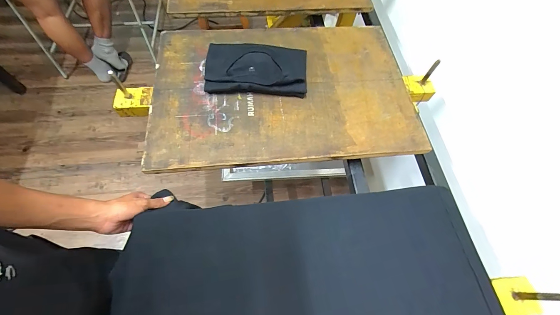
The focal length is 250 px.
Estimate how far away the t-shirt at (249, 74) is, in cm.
60.4
